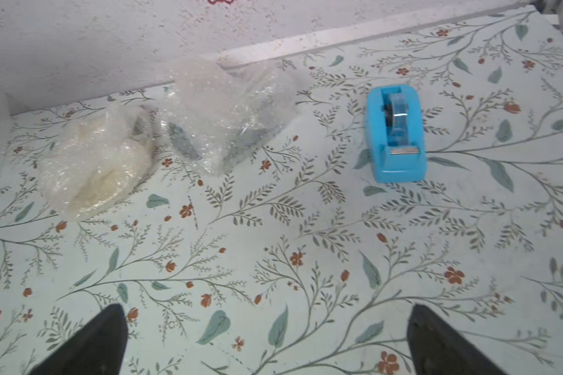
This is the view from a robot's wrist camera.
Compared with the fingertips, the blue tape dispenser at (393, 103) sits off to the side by 129 millimetres right.
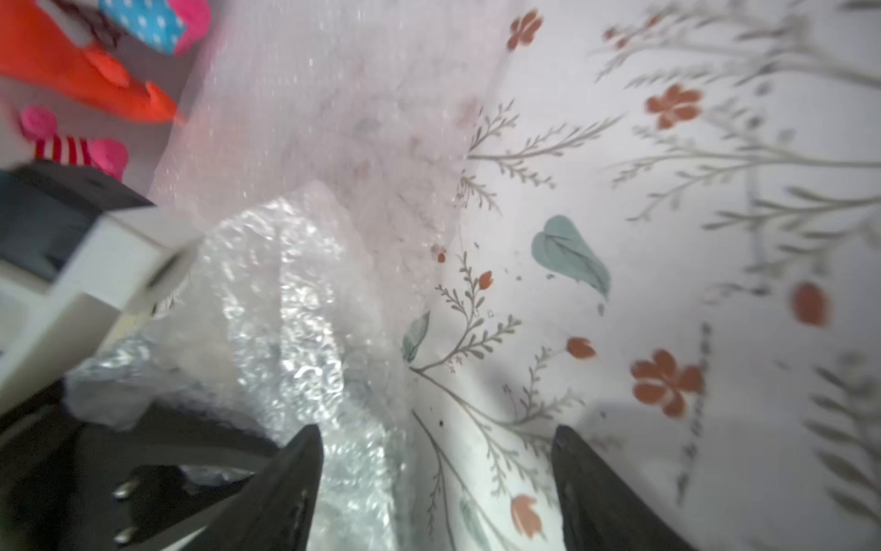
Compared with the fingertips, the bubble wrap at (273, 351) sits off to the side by 64 millimetres left.
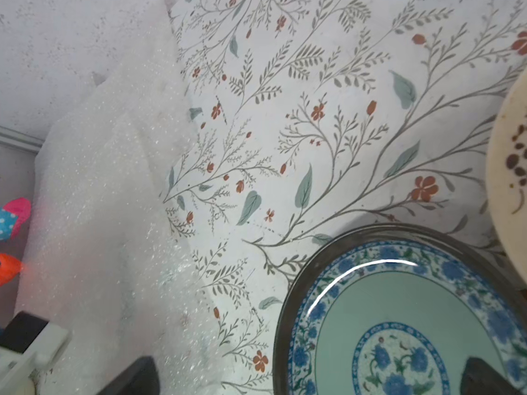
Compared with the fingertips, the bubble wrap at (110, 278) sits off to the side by 266 millimetres left.
